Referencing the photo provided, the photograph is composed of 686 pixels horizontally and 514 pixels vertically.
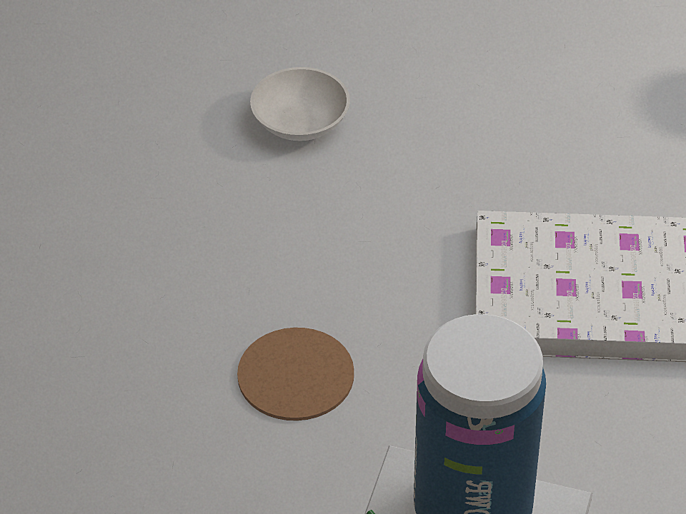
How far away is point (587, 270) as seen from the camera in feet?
5.483

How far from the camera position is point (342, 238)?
5.681ft

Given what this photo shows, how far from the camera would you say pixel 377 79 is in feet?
6.134

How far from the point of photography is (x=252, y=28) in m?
1.920

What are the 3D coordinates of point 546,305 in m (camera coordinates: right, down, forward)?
(0.167, 0.040, 1.646)

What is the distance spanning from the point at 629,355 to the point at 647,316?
3.6 cm

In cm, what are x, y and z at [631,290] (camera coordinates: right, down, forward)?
(23.9, 2.8, 165.6)

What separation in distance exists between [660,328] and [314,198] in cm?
33.3

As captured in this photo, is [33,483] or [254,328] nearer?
[33,483]

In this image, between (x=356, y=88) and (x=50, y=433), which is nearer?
(x=50, y=433)

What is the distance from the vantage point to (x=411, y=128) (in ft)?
5.986

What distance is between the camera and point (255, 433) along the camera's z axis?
158.8 cm

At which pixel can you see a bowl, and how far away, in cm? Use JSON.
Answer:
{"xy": [300, 103], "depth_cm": 184.2}

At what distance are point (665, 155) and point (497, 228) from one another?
0.640ft

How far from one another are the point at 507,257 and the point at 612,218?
0.336ft

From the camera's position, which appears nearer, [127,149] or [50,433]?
[50,433]

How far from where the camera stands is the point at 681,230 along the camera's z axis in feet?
5.585

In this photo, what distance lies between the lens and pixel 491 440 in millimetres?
1116
